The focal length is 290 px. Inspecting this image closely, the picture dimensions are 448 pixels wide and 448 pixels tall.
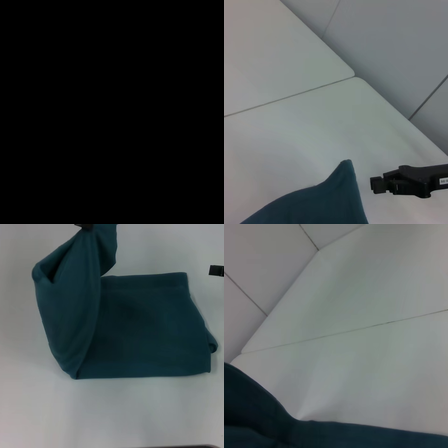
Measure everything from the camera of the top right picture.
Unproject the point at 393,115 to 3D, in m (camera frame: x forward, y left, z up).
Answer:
(0.810, -0.158, -0.009)

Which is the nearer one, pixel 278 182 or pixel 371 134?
pixel 278 182

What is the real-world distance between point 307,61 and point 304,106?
0.626 feet

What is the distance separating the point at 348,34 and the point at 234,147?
54.6 centimetres

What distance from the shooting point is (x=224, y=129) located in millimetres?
521

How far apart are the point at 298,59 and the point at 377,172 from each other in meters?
0.377

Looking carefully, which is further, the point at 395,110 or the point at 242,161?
the point at 395,110

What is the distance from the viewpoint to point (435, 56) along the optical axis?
77.0cm

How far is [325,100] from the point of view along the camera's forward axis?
2.357 feet

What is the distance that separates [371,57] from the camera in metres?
0.880

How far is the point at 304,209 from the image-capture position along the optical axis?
47.4cm

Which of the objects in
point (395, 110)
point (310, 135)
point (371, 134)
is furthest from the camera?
point (395, 110)

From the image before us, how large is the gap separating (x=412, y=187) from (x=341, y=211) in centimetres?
12.5

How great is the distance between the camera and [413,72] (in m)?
0.817

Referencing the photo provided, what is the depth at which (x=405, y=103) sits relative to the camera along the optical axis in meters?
0.857

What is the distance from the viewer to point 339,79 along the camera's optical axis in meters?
0.820

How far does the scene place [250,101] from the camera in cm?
60.1

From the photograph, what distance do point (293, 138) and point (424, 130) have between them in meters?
0.425

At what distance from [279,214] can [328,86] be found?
39.8cm

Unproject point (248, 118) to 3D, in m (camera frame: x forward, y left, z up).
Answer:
(0.566, 0.171, -0.013)

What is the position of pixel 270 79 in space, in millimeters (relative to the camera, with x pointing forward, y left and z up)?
(682, 154, 76)

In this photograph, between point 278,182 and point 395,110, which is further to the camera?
point 395,110

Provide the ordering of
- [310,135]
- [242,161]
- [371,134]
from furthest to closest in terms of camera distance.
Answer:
[371,134] > [310,135] > [242,161]
